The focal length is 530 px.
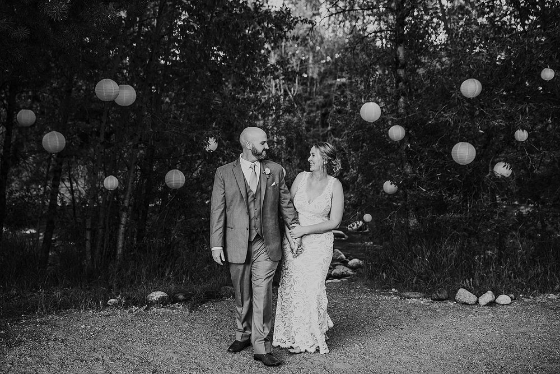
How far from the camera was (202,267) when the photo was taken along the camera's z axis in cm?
681

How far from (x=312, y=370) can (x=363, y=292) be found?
108 inches

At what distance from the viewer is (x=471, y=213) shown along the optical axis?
6777mm

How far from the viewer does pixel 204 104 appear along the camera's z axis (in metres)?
6.74

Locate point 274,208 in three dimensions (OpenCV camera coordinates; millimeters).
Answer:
(-46, 166, 4129)

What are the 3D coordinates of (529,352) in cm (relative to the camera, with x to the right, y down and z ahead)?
(199, 132, 421)

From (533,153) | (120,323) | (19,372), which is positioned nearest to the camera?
(19,372)

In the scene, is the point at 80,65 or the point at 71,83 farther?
the point at 71,83

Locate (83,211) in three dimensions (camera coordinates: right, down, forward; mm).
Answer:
(-2720, 340, 7293)

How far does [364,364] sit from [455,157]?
292 centimetres

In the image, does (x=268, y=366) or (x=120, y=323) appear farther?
(x=120, y=323)

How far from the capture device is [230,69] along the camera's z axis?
6.92m

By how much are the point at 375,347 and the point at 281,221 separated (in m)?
2.29

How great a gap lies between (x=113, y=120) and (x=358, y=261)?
14.1ft

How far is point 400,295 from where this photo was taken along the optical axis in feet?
20.7

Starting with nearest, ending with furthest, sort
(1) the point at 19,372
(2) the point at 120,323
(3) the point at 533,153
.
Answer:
1. (1) the point at 19,372
2. (2) the point at 120,323
3. (3) the point at 533,153

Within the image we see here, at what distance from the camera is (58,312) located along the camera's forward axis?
211 inches

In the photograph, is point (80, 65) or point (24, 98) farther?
point (24, 98)

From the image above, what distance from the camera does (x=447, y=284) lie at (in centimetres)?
635

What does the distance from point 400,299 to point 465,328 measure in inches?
48.9

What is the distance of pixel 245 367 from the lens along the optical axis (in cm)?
388

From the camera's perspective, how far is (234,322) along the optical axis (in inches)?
201

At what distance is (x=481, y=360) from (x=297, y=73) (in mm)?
4821
